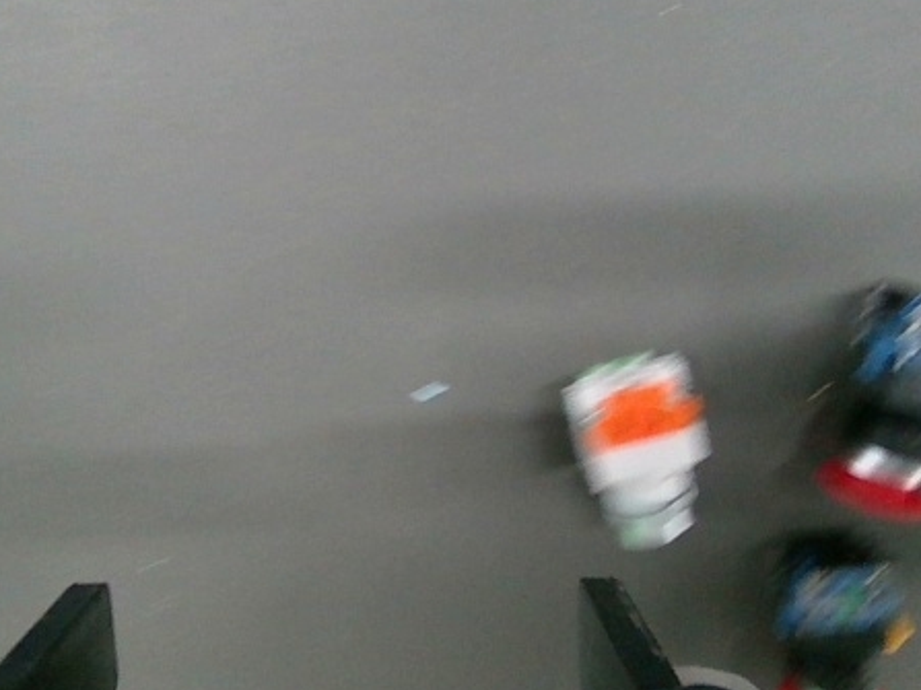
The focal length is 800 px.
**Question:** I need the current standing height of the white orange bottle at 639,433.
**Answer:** 25 millimetres

